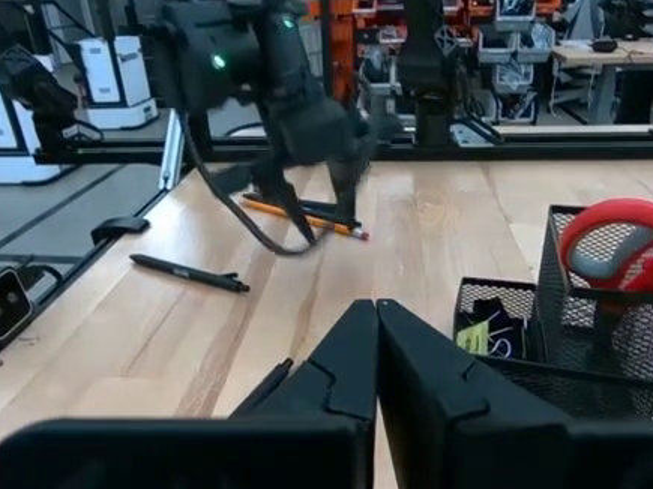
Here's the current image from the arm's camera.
dist the surface at (587, 344) to the organizer at (563, 341) in inches? approx. 0.5 inches
Tell me the distance from the viewpoint to the organizer at (563, 341). [inches] approx. 10.4 inches
What distance separates the surface at (628, 108) from the camera in inches? approx. 91.7 inches
What's the front-to-back distance from the surface at (245, 93) to the surface at (565, 2), relative to the camera in inches? approx. 63.9 inches
